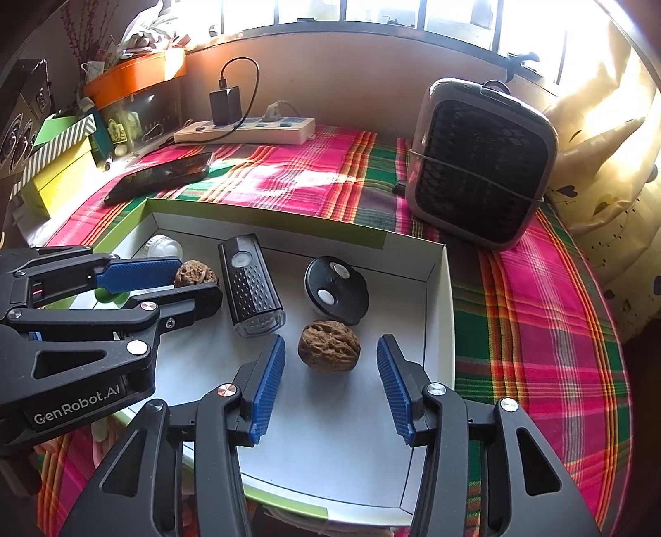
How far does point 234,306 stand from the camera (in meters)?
0.125

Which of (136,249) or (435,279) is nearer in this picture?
(435,279)

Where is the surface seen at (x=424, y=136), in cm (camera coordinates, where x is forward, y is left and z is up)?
(16.3, -7.4, 10.8)

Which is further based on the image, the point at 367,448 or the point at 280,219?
the point at 280,219

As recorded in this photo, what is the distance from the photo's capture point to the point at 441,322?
0.121m

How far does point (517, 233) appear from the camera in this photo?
0.165 meters

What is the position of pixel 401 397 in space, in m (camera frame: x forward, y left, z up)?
(0.077, -0.025, -0.040)

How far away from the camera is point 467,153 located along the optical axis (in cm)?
15.2

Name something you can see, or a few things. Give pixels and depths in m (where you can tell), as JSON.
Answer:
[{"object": "grey mini fan", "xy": [479, 165], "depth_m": 0.151}, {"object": "round black-and-white light", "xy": [337, 289], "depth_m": 0.139}, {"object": "phone", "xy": [161, 176], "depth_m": 0.255}, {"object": "black bike light", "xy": [250, 289], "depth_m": 0.131}, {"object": "small clear jar", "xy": [163, 248]}]

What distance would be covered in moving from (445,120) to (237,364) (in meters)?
0.212

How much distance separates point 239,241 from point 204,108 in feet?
1.816

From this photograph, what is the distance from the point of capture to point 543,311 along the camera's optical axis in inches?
6.19

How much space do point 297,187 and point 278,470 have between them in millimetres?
235

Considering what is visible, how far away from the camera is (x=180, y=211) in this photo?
177mm

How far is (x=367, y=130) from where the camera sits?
1.385 ft

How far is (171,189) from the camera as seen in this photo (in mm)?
252

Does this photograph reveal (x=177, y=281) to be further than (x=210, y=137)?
No

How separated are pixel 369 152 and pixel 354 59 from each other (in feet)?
0.698
